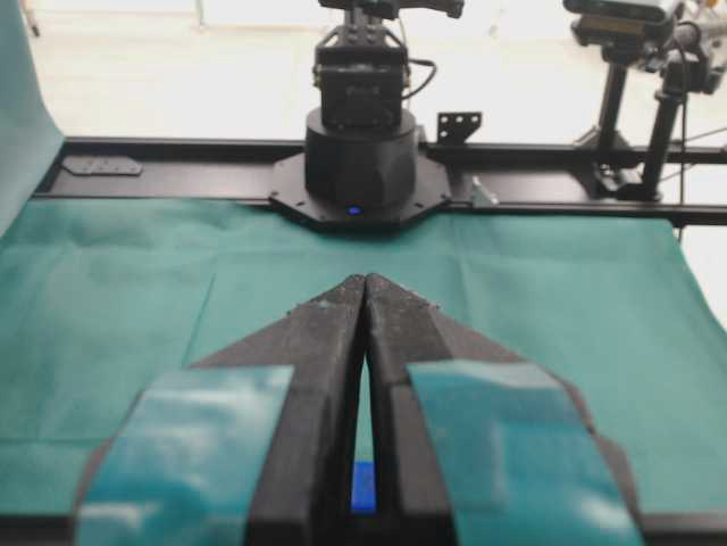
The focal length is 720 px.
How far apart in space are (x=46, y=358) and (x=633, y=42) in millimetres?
513

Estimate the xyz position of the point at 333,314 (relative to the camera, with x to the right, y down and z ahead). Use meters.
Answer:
(-0.003, 0.008, 0.133)

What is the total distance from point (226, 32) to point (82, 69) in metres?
0.904

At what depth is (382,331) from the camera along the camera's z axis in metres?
0.123

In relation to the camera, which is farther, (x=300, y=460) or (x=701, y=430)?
(x=701, y=430)

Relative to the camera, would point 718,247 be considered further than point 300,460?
Yes

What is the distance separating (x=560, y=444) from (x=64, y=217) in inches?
28.96

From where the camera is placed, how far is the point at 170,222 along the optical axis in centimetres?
74.6

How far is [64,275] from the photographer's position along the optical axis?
2.184 ft

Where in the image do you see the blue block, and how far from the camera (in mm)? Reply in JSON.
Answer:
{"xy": [361, 490], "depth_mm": 399}

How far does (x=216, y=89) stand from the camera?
10.341 feet

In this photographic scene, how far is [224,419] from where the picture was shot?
3.51 inches

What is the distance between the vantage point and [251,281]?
662 millimetres

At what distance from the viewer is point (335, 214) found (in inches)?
28.89

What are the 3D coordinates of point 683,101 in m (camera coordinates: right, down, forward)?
(0.352, -0.176, 0.761)

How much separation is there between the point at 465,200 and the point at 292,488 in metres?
0.739

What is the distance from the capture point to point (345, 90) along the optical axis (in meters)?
0.727
